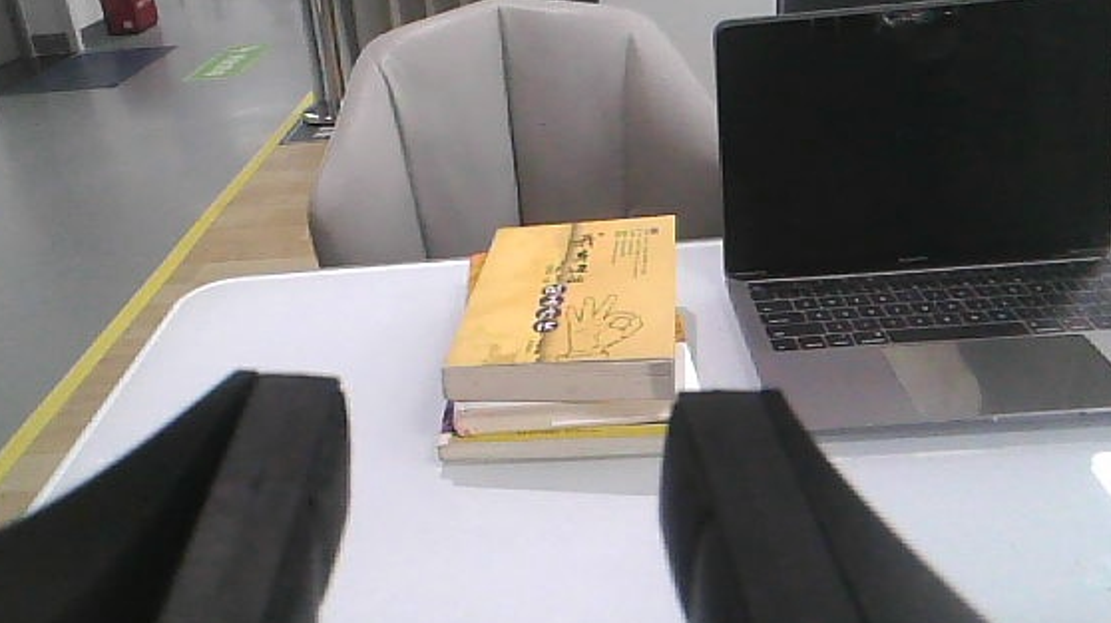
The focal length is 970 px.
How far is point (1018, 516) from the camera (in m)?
0.532
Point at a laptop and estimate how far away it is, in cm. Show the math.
Position in the image: (926, 275)
Edges: (726, 233), (1109, 199)
Apparent span = √((1109 − 726)² + (233 − 199)²) = 385 px
Real span ≈ 29.5 cm
Depth = focal length × real span / apparent span = 970 × 29.5 / 385 = 74.3 cm
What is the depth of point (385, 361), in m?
0.744
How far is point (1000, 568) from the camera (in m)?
0.501
